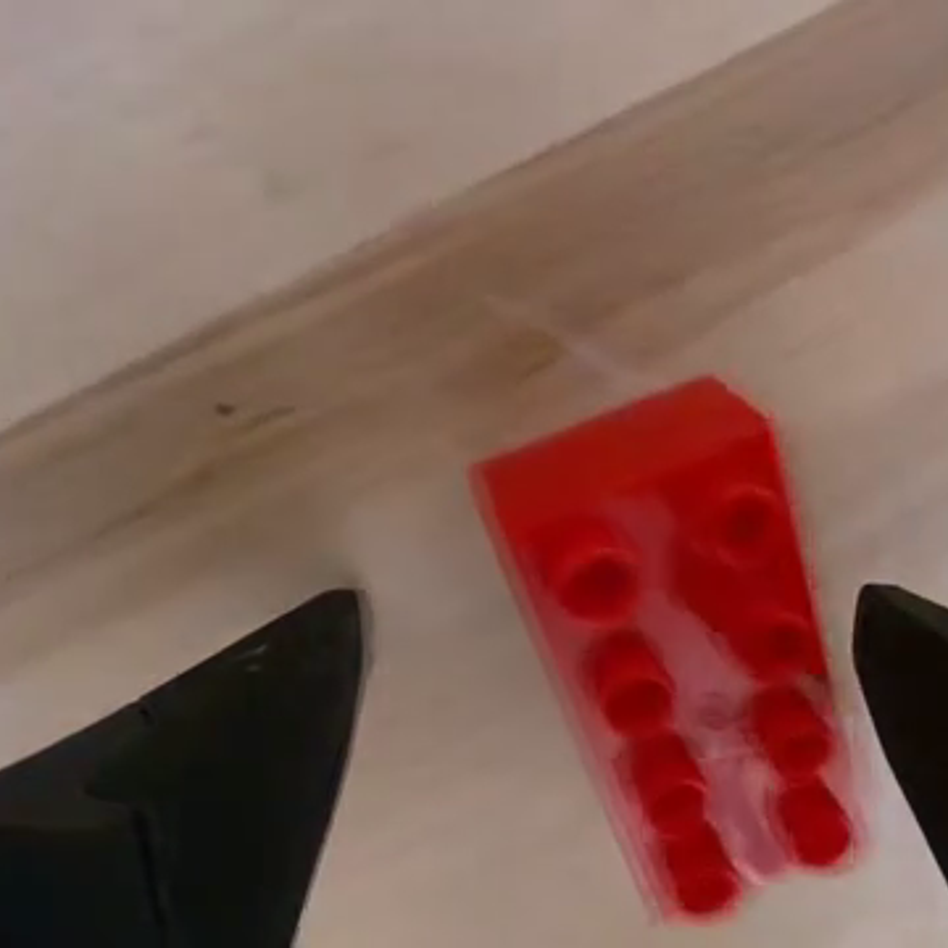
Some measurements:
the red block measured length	6 cm
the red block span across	3 cm
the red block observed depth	10 cm
